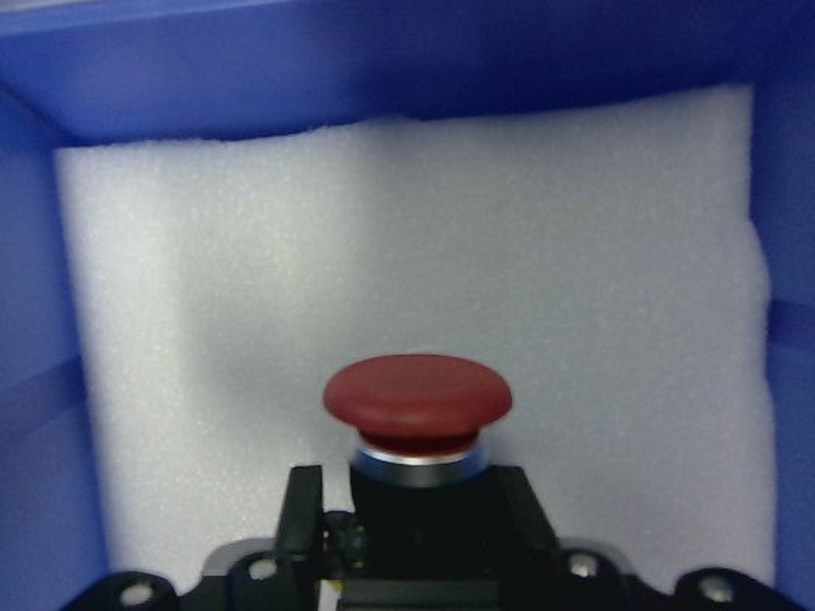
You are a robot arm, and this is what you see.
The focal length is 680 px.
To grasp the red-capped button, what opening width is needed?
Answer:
38 millimeters
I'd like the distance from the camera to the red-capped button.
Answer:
133 millimeters
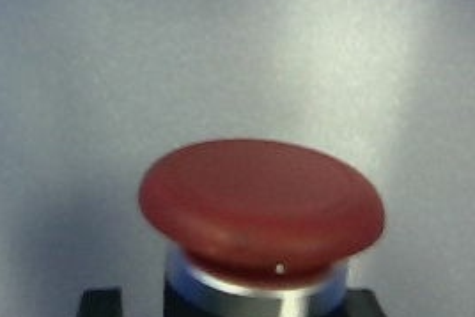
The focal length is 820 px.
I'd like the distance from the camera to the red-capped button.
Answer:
126 millimeters
